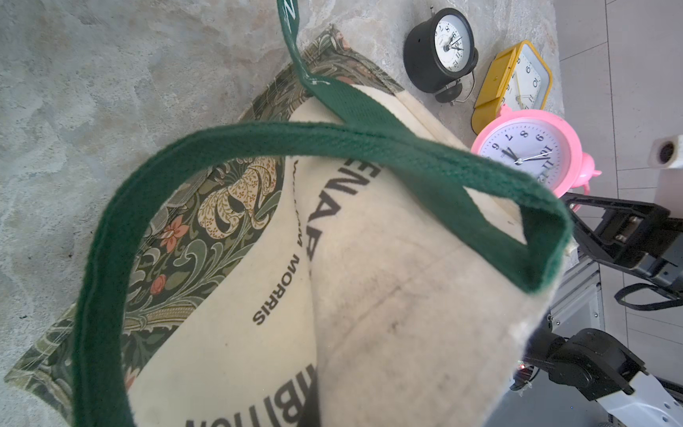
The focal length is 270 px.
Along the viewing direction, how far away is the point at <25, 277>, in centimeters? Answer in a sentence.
The scene depth at the point at <25, 277> is 22.1 centimetres.
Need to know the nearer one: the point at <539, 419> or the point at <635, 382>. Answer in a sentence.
Of the point at <539, 419> and the point at <635, 382>, the camera is closer to the point at <635, 382>.
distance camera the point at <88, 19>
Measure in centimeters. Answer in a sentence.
The point at <88, 19> sits 22.5 centimetres from the camera.
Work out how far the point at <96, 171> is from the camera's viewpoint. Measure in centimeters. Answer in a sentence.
The point at <96, 171> lies at roughly 23.6 centimetres from the camera.
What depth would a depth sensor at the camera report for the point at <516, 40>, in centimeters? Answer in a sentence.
The z-distance from the camera to the point at <516, 40> is 46.6 centimetres.
